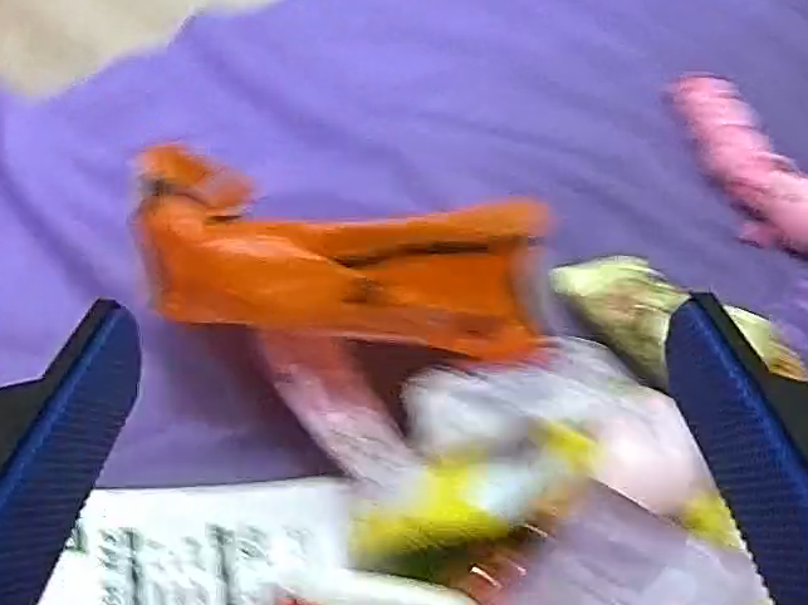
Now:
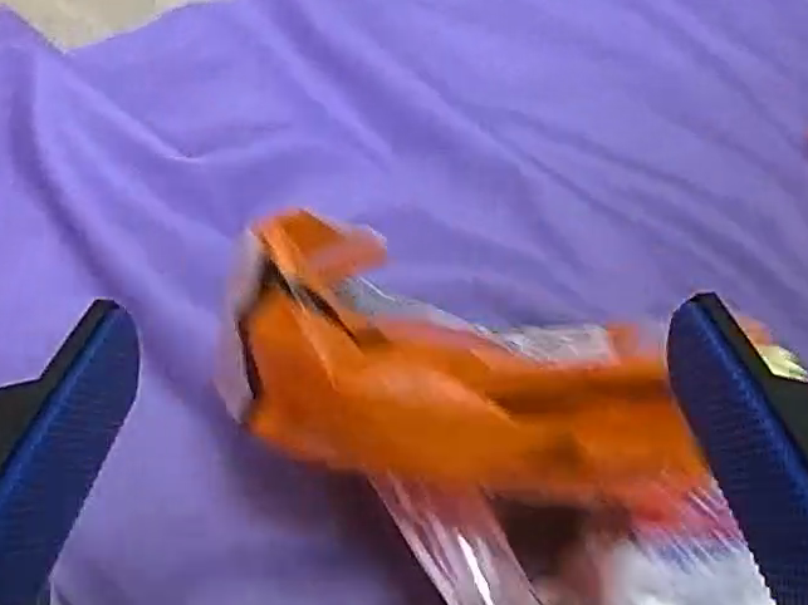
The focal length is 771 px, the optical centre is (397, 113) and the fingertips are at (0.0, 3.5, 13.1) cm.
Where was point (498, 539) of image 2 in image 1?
[356, 389]
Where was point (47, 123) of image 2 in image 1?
[16, 152]
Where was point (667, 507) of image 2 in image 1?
[489, 354]
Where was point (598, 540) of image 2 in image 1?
[427, 374]
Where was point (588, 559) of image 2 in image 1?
[417, 389]
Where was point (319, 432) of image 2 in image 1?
[213, 308]
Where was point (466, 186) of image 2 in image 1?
[357, 165]
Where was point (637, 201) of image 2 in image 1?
[505, 160]
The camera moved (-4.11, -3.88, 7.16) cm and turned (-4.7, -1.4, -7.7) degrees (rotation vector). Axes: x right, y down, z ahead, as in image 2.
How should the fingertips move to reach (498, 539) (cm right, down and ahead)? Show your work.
Match in image 1: (356, 389)
Lens distortion: too large to triangulate
Depth by eye ~ 16.8 cm
Right of the camera ~ 2.5 cm
Down from the camera ~ 10.5 cm
From the fingertips = (right, down, depth) - fingertips = (2.5, 10.5, 16.8) - (0.0, 3.5, 13.1) = (2.5, 7.0, 3.7) cm
Between the fingers? no
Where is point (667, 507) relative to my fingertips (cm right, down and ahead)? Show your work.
Match in image 1: (489, 354)
Lens distortion: too large to triangulate
Depth by eye ~ 15.4 cm
Right of the camera ~ 6.3 cm
Down from the camera ~ 9.2 cm
From the fingertips = (right, down, depth) - fingertips = (6.3, 9.2, 15.4) - (0.0, 3.5, 13.1) = (6.3, 5.7, 2.3) cm
Between the fingers? no
